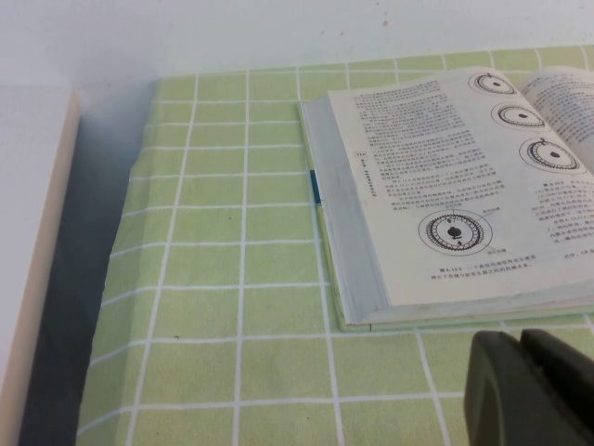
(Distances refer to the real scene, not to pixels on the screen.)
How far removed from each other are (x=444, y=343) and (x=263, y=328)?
100mm

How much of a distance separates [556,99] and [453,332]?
0.900 ft

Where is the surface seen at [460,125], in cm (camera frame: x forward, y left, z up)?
(44.5, -13.2, 8.3)

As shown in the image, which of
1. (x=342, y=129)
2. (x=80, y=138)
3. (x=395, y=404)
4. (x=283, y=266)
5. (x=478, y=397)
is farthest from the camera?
(x=80, y=138)

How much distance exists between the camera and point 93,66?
21.43 inches

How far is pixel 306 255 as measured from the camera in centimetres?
36.5

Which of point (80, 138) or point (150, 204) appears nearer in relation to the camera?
point (150, 204)

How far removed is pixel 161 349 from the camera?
0.308 meters

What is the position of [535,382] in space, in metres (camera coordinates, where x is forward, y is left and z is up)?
(0.088, -0.038, -0.024)

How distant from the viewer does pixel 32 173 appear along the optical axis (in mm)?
445

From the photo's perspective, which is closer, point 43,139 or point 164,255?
point 164,255

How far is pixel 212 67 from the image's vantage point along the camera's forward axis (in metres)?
0.561

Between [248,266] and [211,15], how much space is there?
11.29 inches

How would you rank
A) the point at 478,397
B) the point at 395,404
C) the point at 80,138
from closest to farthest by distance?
the point at 478,397, the point at 395,404, the point at 80,138

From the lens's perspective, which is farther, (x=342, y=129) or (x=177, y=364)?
(x=342, y=129)

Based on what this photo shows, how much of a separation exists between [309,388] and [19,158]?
32.2 cm

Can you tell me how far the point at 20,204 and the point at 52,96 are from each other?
172 millimetres

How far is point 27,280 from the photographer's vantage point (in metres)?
0.357

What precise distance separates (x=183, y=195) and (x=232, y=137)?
0.290ft

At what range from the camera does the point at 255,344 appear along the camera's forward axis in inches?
12.19

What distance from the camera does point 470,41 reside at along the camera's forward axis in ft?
1.904

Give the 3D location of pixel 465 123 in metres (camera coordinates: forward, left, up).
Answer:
(0.446, -0.136, 0.085)

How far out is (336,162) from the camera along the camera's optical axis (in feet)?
1.416
